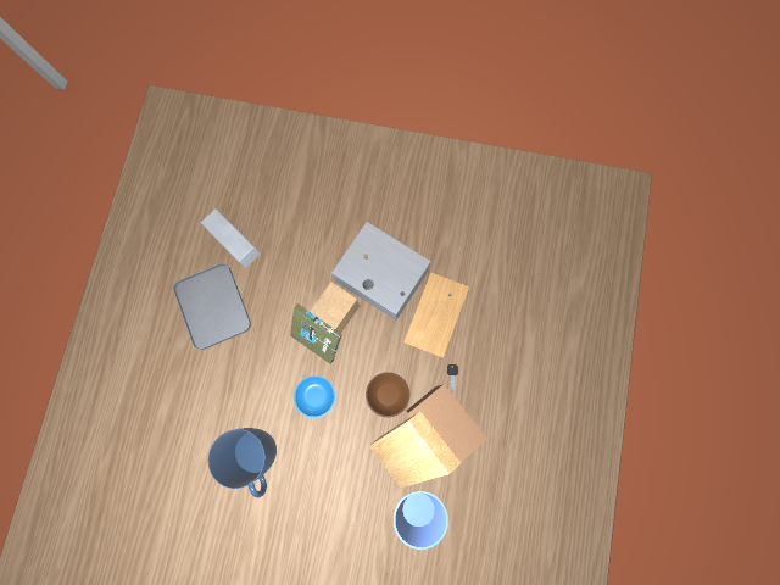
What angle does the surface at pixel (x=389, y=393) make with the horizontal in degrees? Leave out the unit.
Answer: 0
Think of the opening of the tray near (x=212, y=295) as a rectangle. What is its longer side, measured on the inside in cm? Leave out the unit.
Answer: 14
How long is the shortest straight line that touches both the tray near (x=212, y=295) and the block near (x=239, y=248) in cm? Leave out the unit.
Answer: 2
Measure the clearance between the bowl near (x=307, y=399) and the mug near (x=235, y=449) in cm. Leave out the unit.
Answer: 7
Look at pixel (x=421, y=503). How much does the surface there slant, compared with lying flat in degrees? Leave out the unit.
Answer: 0
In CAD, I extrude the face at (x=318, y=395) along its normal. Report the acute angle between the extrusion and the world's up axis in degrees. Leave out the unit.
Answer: 0
